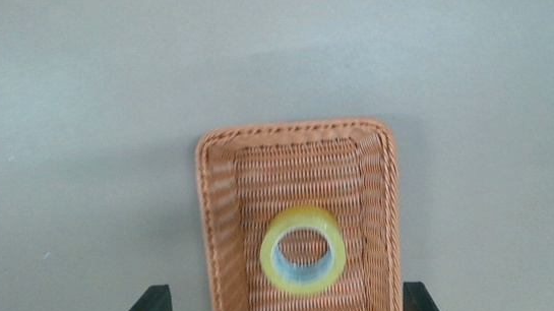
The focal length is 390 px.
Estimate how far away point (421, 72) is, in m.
0.524
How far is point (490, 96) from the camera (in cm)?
52.9
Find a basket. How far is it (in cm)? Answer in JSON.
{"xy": [257, 171], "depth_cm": 53.8}
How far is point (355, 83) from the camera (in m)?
0.525
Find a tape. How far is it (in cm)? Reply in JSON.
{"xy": [294, 277], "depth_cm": 53.2}
